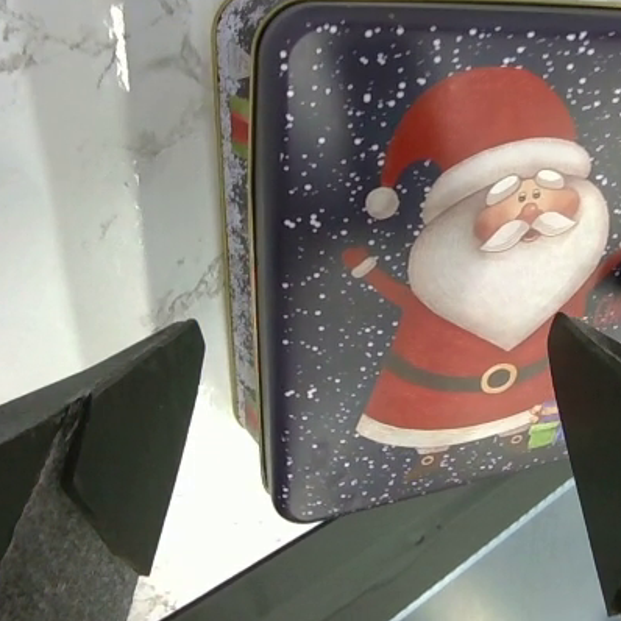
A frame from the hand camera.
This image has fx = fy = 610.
**Question:** Is the gripper going to be short of the Santa tin @ x=475, y=172 even after moving 6.6 centimetres in the direction it points?
**Answer:** no

**Question:** Q: how far are the fingertips from the Santa lid @ x=489, y=125?
**Answer:** 6.2 centimetres

**Question:** Which way must you shift to be aligned with the Santa tin @ x=475, y=172: left or right?
**Answer:** right

